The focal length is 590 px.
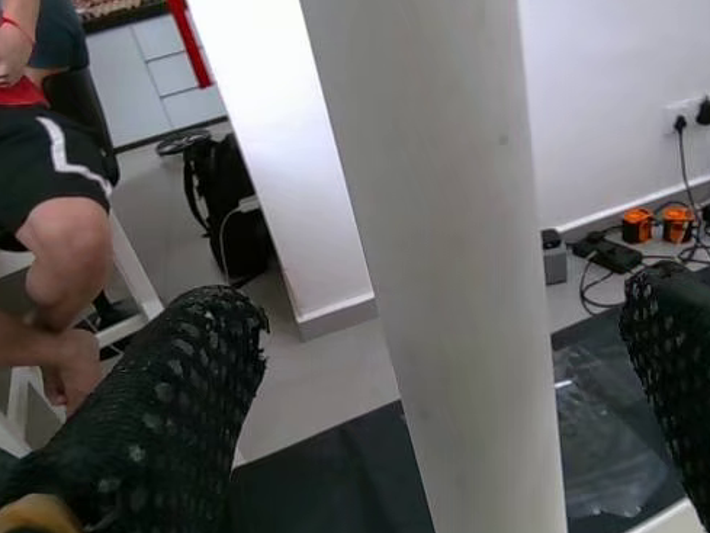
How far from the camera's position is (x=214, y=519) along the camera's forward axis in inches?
2.98

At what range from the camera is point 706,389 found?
0.238 ft

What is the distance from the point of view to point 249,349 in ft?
0.307

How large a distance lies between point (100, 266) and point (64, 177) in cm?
14.9

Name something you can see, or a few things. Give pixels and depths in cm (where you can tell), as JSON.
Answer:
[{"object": "seated person", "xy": [0, 154], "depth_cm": 95.0}, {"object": "leg", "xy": [450, 269]}]

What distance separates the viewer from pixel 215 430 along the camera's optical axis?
7.8cm

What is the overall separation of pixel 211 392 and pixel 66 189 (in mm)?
983

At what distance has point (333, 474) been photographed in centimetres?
31.9

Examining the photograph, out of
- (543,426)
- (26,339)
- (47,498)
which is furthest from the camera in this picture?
(26,339)

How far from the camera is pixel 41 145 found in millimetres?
961

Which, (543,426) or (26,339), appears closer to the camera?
(543,426)

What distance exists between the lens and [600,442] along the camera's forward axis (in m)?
0.295

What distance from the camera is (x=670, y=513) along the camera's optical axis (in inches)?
9.41

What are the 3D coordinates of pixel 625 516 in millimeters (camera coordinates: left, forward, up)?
(-123, 257, -114)

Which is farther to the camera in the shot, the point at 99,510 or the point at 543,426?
the point at 543,426

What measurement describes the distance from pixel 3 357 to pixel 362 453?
0.886 metres

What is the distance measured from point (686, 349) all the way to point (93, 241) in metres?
0.995

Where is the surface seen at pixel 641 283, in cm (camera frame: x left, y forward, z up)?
(-4.6, 9.0, -0.3)
